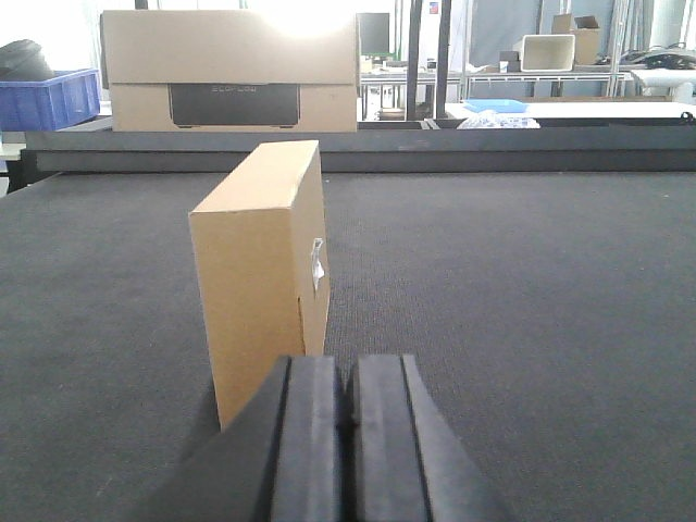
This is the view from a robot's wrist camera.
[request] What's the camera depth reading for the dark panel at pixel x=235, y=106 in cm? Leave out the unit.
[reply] 101.5
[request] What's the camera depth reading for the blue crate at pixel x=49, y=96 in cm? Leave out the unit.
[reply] 158.9
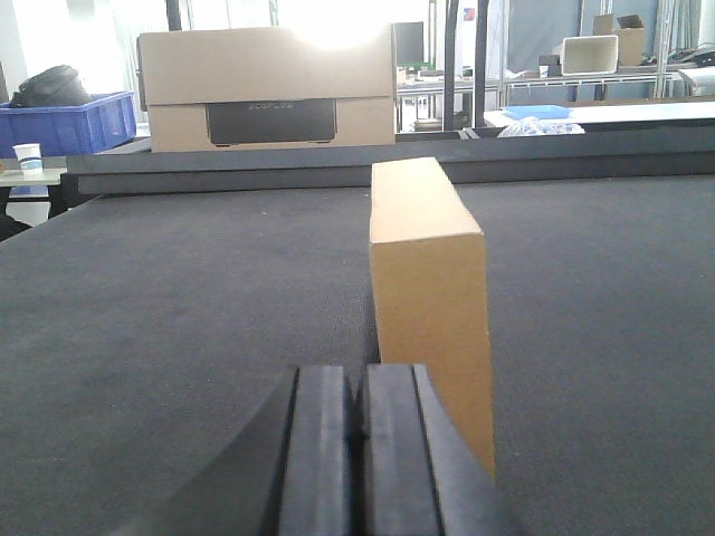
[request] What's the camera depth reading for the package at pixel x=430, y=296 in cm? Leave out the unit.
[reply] 25.6
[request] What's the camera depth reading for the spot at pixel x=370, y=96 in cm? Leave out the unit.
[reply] 101.7
